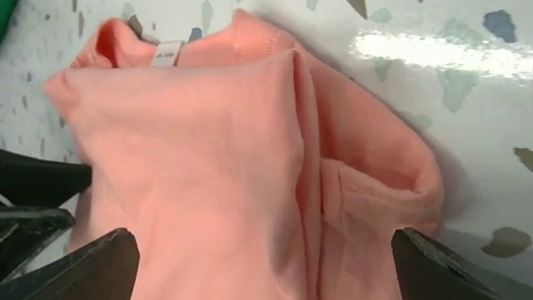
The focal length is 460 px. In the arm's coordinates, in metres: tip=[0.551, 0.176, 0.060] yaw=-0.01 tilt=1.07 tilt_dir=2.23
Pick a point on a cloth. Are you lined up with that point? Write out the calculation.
Cloth: at (264, 181)
Where the gripper would land, going straight down: (281, 233)
Error right in the image ~ -0.007 m
Error up in the image ~ 0.017 m
Image right, in the arm's axes = (cos(yaw), sin(yaw)) = (cos(-0.01), sin(-0.01)) = (1.000, -0.010)
Image up, in the arm's axes = (-sin(yaw), cos(yaw)) = (0.010, 1.000)
Move = error right * image right + error up * image up = -0.007 * (1.000, -0.010) + 0.017 * (0.010, 1.000) = (-0.007, 0.017) m
New position = tip + move = (0.551, 0.176) + (-0.007, 0.017) = (0.544, 0.193) m
Distance to move = sqrt((-0.007)**2 + 0.017**2) = 0.018 m
Lined up (within 0.02 m)? 0.018 < 0.02, so yes
